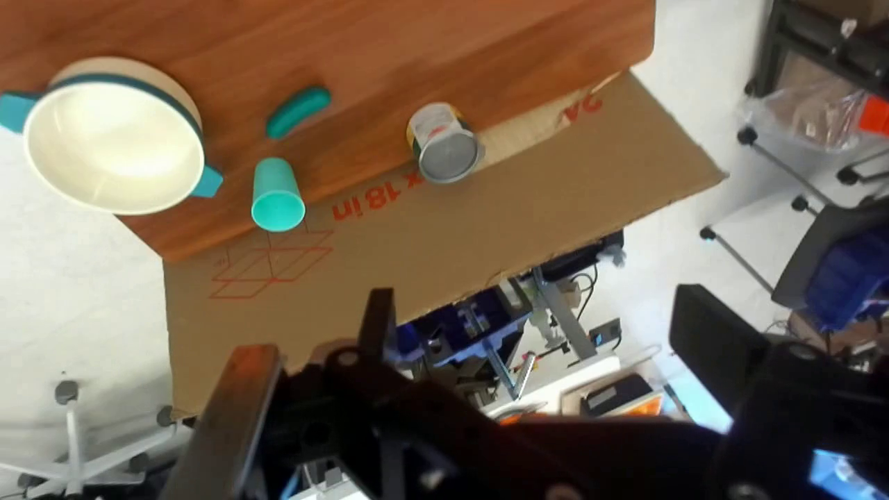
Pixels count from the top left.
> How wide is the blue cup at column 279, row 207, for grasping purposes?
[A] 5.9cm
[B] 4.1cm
[B]
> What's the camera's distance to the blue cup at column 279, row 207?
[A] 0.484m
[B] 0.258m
[A]
